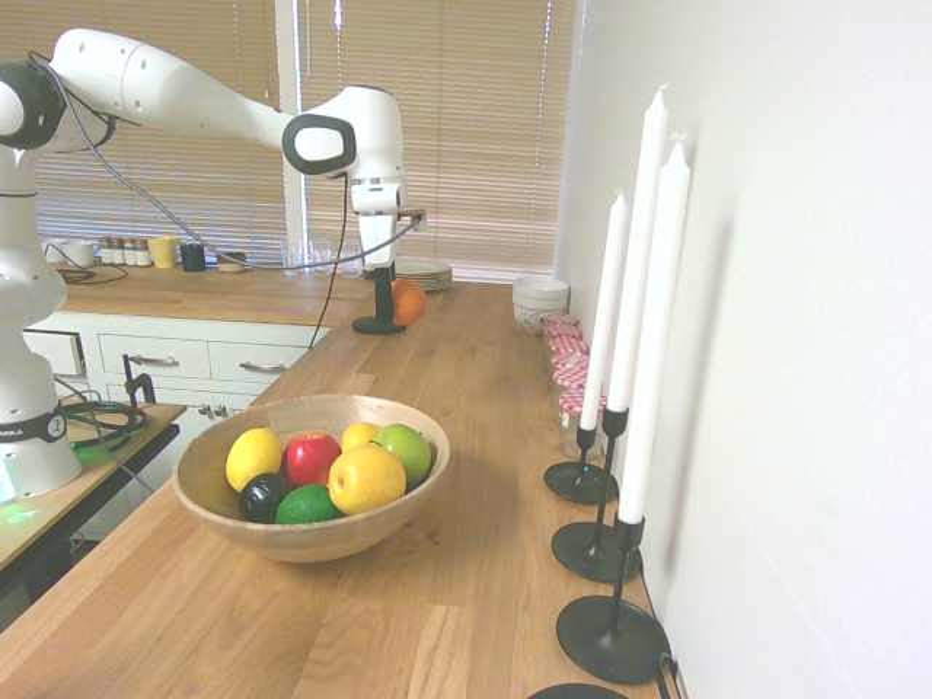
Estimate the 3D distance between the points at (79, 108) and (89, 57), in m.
0.077
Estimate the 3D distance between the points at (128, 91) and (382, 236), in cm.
39.3
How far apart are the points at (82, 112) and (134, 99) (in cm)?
10.4
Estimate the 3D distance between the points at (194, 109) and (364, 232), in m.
0.308
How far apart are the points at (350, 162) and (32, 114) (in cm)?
41.1
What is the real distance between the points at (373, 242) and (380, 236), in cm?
1.3
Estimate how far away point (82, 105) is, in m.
0.802
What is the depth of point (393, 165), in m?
0.843
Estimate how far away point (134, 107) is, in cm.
78.8
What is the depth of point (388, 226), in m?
0.805
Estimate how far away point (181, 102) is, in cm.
80.0
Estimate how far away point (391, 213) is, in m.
0.811
